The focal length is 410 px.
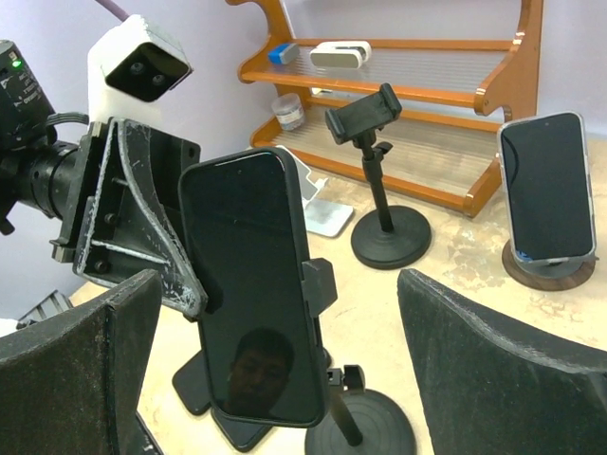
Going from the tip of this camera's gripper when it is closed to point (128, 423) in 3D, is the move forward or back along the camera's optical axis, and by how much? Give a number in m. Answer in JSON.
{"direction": "back", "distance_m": 0.035}

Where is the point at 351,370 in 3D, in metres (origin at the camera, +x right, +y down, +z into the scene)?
(0.037, 0.112, 0.322)

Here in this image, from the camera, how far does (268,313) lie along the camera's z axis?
0.724 ft

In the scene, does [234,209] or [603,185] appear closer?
[234,209]

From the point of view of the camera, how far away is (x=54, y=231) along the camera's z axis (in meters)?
0.72

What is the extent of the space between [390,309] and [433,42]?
406mm

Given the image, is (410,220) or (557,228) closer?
(557,228)

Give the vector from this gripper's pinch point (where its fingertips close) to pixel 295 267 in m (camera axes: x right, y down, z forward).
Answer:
(0.004, 0.003, 0.062)

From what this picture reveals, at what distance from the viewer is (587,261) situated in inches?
18.51

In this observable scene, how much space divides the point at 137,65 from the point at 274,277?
153mm

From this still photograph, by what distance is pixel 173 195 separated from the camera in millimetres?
269

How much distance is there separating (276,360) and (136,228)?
0.379 ft

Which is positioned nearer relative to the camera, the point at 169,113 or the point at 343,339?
the point at 343,339

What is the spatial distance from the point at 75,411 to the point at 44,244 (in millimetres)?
761

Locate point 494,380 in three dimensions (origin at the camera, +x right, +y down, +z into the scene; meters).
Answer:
(0.038, 0.031, 0.083)

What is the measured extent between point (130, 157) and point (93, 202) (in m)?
0.04

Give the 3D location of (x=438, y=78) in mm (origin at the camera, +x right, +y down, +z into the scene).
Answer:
(186, -207, 582)

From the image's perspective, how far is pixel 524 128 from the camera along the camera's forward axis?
423mm

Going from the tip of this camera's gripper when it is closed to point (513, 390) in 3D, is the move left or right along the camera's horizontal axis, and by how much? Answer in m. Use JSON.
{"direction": "right", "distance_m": 0.048}

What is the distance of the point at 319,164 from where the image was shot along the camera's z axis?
0.76m

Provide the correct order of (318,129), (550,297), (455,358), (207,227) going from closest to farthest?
(455,358) < (207,227) < (550,297) < (318,129)

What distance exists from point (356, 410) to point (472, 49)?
0.50 m

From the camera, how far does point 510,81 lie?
51.6 cm

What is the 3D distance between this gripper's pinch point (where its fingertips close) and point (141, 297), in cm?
4.8

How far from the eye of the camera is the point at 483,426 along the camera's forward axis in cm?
8.8

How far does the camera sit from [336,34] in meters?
0.78

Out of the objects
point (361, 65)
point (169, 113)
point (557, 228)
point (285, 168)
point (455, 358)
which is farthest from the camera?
point (169, 113)
